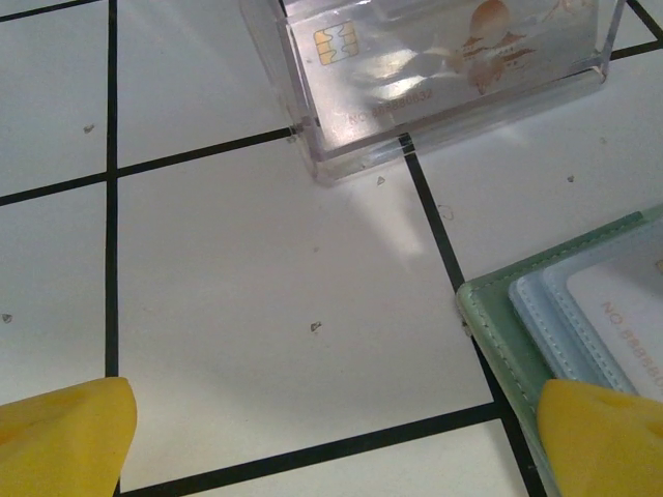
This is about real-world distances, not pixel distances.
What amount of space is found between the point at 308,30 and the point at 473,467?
117 mm

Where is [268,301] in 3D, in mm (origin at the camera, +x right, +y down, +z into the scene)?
(-17, 15, 117)

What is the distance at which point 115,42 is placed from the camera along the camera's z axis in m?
0.169

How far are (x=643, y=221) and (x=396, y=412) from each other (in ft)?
0.296

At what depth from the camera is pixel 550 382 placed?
9.0 centimetres

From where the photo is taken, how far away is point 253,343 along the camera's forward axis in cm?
11.3

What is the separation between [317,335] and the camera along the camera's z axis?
0.112 metres

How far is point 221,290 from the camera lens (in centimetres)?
12.0

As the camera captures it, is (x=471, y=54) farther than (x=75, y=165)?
No

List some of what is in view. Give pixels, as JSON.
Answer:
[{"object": "clear box", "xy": [445, 72]}]

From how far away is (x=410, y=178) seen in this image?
0.130 metres

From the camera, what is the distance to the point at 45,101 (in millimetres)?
159

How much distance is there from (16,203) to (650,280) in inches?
7.58

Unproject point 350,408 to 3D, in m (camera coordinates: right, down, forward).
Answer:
(0.005, 0.040, 0.104)

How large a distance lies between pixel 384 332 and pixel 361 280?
0.054 feet

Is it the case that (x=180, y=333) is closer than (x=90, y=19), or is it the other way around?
(x=180, y=333)

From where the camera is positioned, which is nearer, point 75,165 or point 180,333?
point 180,333

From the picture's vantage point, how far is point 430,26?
0.114 meters
